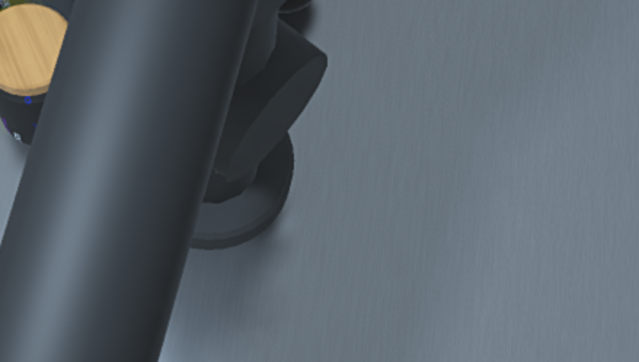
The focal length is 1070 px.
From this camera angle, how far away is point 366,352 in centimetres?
81.7

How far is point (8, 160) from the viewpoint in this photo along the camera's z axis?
0.839 m

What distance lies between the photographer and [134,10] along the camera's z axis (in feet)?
1.397

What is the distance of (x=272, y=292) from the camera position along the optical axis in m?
0.825

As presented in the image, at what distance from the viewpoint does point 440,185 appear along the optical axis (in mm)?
871

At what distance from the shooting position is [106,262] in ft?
1.339

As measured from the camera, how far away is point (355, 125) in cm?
88.2

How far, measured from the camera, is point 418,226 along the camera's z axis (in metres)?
0.857
